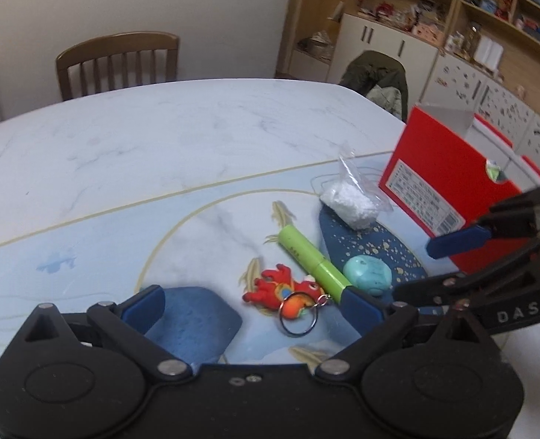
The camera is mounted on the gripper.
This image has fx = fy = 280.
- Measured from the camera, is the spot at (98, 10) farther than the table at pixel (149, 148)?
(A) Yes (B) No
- (A) Yes
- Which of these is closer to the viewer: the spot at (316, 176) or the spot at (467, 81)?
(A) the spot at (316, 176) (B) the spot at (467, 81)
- (A) the spot at (316, 176)
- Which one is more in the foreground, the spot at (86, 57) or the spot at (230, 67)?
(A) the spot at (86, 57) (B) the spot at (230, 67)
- (A) the spot at (86, 57)
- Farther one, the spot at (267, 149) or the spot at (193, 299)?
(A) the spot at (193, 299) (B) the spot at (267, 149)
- (B) the spot at (267, 149)
